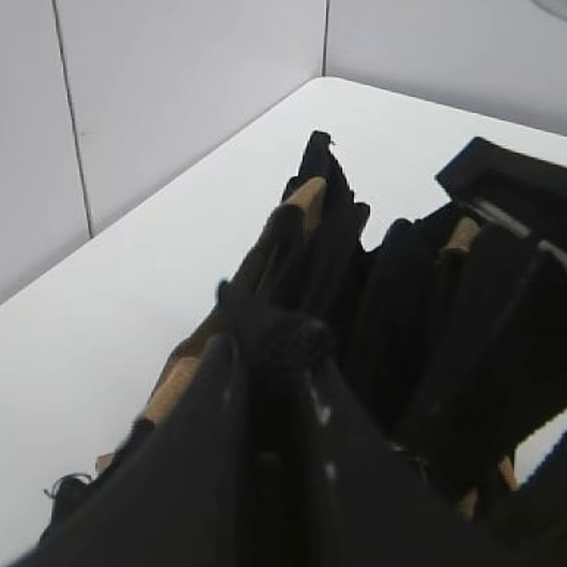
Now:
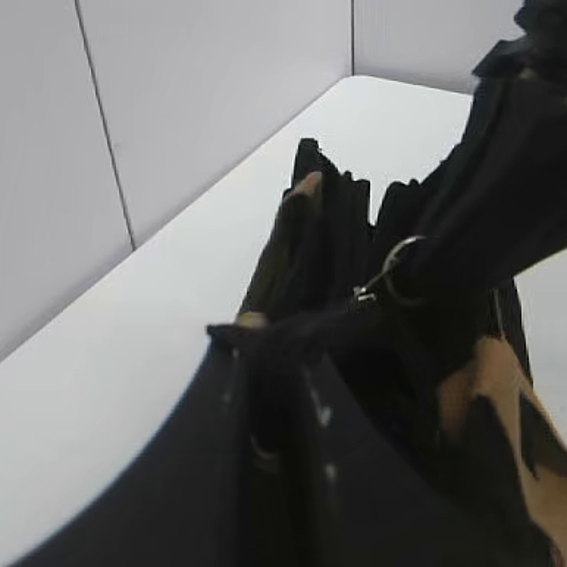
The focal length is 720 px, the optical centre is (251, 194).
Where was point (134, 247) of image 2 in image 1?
[92, 233]
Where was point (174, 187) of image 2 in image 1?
[138, 177]
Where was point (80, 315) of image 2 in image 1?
[31, 303]
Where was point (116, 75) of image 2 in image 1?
[86, 55]
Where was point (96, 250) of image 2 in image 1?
[52, 237]
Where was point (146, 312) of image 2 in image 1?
[102, 304]
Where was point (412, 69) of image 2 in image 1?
[385, 75]
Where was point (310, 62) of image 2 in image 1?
[284, 60]
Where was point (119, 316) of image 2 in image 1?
[73, 307]
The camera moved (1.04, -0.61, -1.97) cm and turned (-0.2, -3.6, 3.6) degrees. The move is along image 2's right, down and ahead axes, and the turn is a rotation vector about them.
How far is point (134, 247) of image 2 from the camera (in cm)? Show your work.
In image 1: (92, 233)
Lens distortion: small
Corrected for the turn = (92, 233) rotated by (0.2, 3.6, -3.6) degrees = (141, 238)
Disparity in y = 238 − 247 = -9 px, too small to triangulate
Depth ≈ 66.3 cm
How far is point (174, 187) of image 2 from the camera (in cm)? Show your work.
In image 1: (138, 177)
Lens distortion: small
Corrected for the turn = (138, 177) rotated by (0.2, 3.6, -3.6) degrees = (183, 180)
Disparity in x = 183 − 174 = 9 px, too small to triangulate
Depth ≈ 68.9 cm
